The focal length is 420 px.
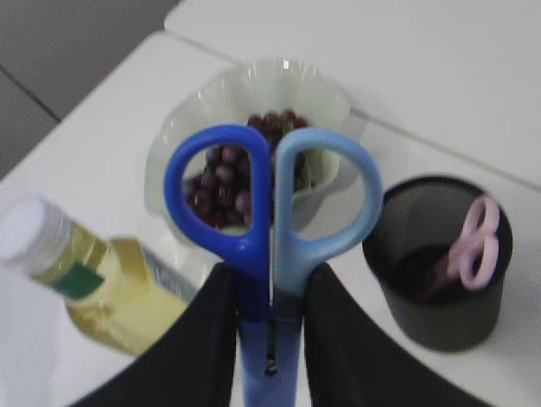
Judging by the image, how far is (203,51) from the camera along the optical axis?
62.3 cm

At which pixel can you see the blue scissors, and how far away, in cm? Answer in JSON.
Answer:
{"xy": [260, 210], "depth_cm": 10.2}

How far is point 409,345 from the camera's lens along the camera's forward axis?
32.5cm

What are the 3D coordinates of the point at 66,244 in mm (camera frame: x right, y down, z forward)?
(-120, 24, 253)

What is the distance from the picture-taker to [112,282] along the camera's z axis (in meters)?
0.28

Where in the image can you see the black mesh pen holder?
(444, 285)

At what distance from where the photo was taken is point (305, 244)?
107 millimetres

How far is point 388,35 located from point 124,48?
0.76 metres

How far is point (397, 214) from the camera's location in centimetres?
29.3

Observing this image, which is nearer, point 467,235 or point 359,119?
point 467,235

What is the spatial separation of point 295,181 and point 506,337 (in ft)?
0.65

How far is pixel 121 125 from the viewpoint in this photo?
60.5cm

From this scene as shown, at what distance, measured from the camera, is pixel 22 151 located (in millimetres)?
991

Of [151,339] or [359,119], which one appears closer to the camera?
[151,339]

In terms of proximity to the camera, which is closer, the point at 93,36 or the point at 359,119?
the point at 359,119

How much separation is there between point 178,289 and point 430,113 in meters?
0.29

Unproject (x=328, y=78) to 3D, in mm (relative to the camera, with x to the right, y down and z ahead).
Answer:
(69, -148, 496)

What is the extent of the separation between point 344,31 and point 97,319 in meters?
0.43

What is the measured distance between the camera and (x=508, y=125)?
382 mm
